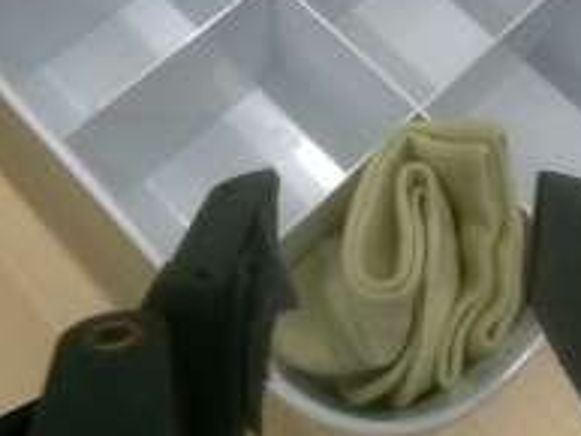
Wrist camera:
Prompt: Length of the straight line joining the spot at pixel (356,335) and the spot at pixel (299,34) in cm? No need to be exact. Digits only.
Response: 10

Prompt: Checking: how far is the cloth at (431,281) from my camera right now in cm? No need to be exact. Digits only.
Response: 16

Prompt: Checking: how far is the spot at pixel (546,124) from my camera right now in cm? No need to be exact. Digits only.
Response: 23

